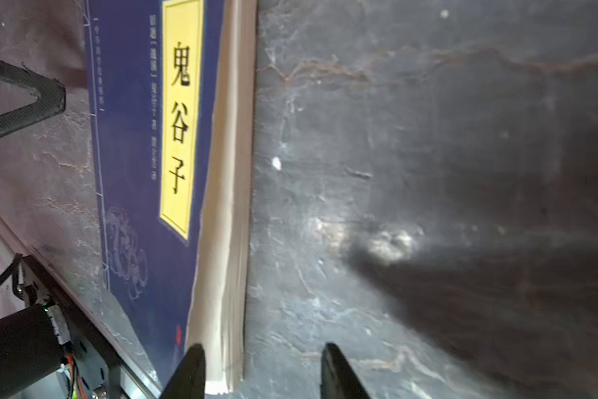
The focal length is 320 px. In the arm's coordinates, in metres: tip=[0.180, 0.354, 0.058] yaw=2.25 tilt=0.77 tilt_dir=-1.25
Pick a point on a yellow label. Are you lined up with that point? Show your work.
Yellow label: pixel (184, 9)
Where the gripper would land if lowered straight down: (328, 300)
Error right in the image ≈ -0.057 m
Error up in the image ≈ 0.104 m
Image right, in the arm's axes = (cos(yaw), sin(yaw)) = (cos(2.25), sin(2.25)) = (-0.628, 0.778)
Image up, in the arm's axes = (-sin(yaw), cos(yaw)) = (-0.778, -0.628)
Move = error right × image right + error up × image up = -0.057 × (-0.628, 0.778) + 0.104 × (-0.778, -0.628) = (-0.045, -0.110) m
Target = tip + move = (0.180, 0.354) + (-0.045, -0.110) = (0.135, 0.244) m
Distance to move = √((-0.045)² + (-0.110)²) = 0.119 m
Lined up (within 0.02 m)? 0.119 ≥ 0.02, so no
